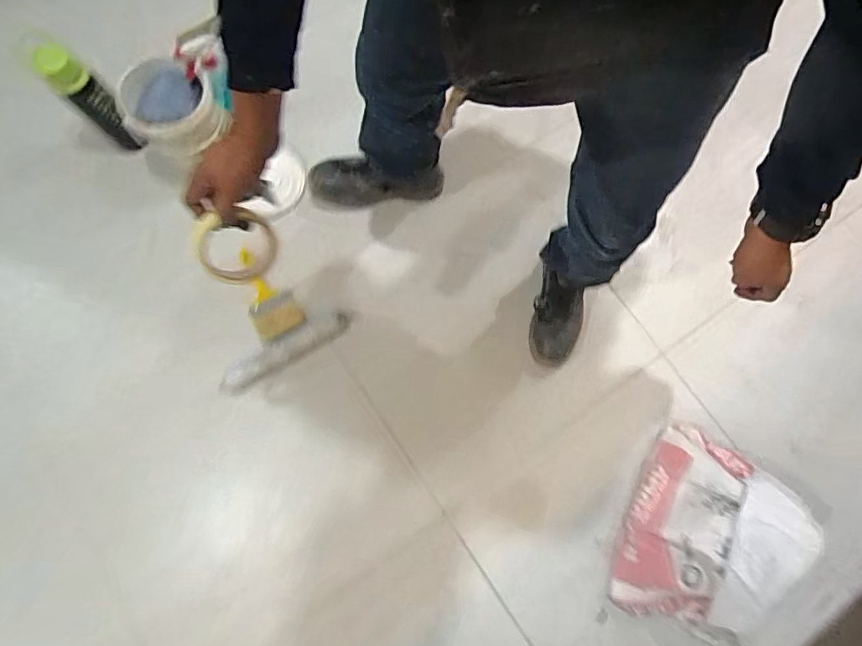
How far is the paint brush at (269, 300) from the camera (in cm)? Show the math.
Edge pixels: (244, 247), (287, 334)
Actual size parallel to the image plane ~ 22.1 cm
Size in pixels = sqrt((287 - 244)**2 + (334 - 247)**2) = 97 px
Focal length ~ 510 px
Depth = focal length * actual size / size in pixels = 510 * 22.1 / 97 = 116.2 cm
